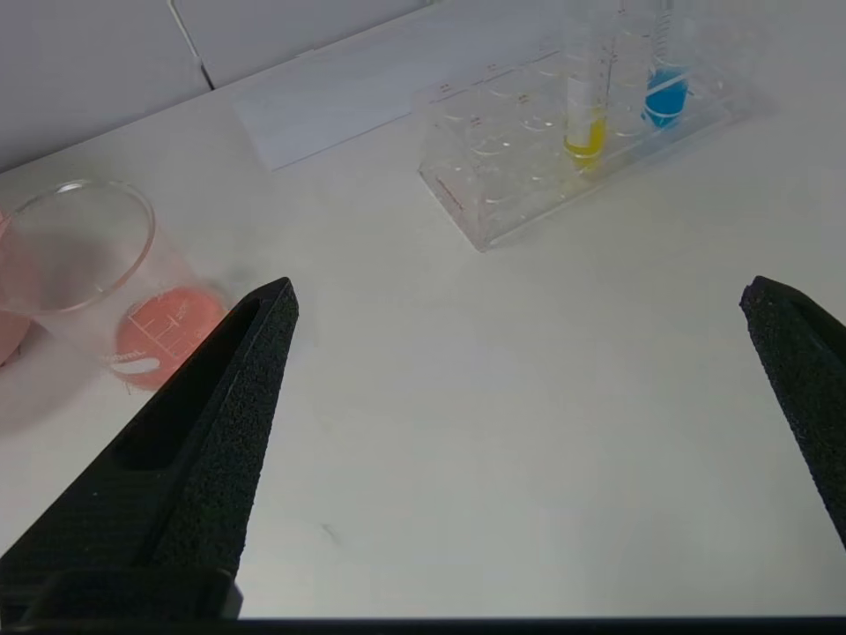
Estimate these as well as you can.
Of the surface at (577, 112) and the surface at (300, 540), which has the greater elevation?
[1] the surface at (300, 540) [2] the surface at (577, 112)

2

